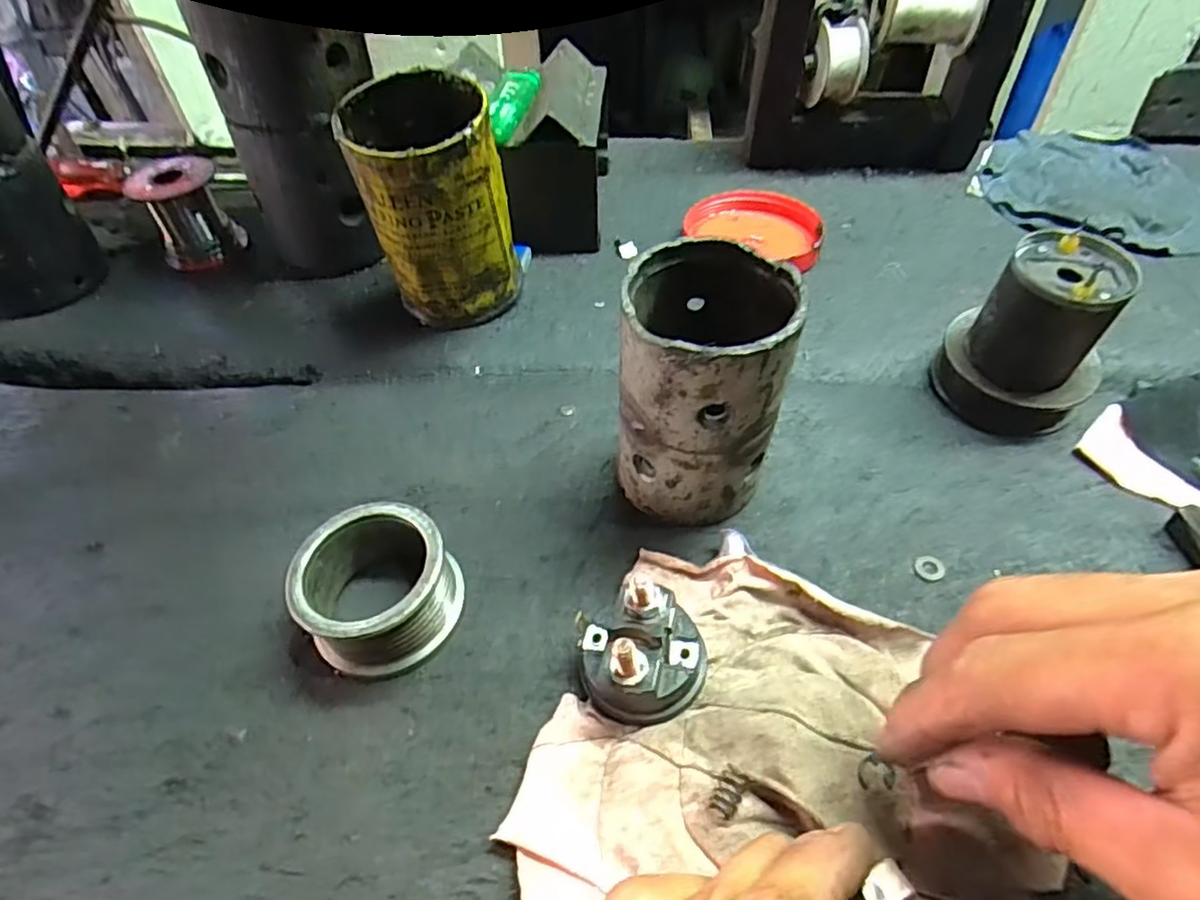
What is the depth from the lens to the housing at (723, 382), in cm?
28.0
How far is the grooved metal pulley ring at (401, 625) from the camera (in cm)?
27.2
